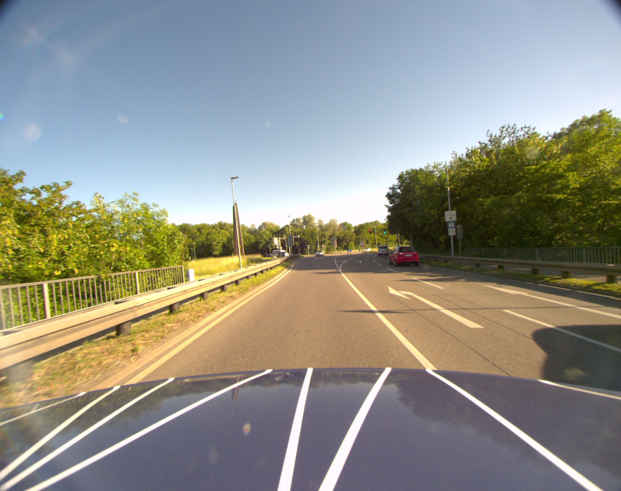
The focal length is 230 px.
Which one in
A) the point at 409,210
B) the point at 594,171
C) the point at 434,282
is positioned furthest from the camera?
the point at 409,210

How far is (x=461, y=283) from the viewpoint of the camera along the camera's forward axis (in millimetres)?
10131

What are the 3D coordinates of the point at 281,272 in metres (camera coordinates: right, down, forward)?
(-1.91, 1.82, 15.50)

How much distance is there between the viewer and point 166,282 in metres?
9.95

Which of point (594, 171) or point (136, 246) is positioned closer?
point (136, 246)

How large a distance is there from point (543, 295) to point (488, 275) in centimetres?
452

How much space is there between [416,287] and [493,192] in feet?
51.9

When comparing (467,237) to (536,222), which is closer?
(536,222)

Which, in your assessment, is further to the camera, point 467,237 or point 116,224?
point 467,237

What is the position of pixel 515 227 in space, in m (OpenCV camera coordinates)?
(12.87, -1.12, 14.50)

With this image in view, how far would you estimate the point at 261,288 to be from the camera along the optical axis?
9447mm

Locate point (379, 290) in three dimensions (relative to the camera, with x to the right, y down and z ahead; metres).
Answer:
(2.74, 1.79, 9.11)

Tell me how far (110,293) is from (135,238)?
2.51 meters

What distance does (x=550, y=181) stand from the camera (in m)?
15.3

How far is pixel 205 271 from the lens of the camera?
27525 mm

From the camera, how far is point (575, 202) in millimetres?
13266

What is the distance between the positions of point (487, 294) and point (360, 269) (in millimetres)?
11223

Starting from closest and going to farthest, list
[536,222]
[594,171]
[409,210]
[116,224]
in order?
[116,224] → [536,222] → [594,171] → [409,210]

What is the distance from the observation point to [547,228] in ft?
47.2

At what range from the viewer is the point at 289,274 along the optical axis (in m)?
15.5

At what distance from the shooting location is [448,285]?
9734mm

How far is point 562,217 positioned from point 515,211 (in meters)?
2.69

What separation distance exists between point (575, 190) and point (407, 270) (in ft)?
39.2
